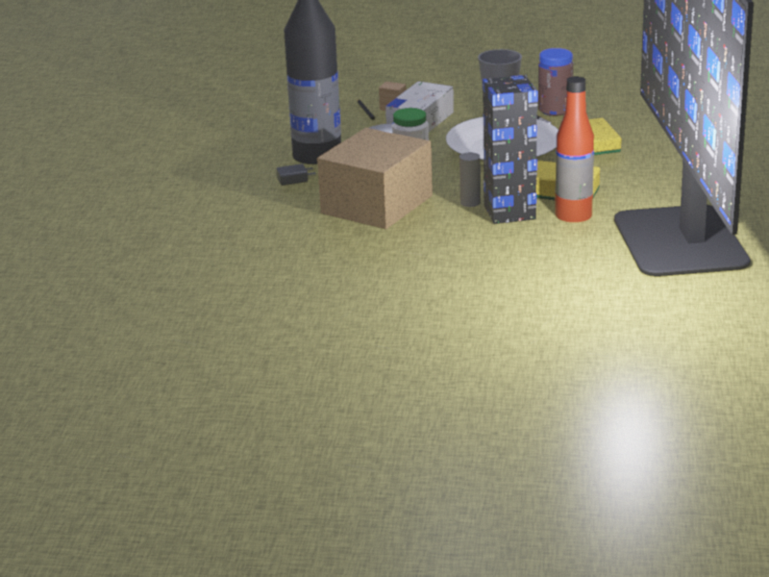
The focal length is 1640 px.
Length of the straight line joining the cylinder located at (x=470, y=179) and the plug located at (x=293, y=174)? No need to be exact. 0.3 m.
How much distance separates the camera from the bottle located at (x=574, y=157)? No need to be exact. 2.6 m.
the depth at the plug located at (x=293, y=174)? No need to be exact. 2.8 m.
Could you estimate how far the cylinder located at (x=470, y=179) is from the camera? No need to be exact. 2.7 m.
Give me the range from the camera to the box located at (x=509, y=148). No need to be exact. 2.6 m.
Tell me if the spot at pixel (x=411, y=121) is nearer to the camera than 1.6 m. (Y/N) N.
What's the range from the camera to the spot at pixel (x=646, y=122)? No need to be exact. 3.0 m.
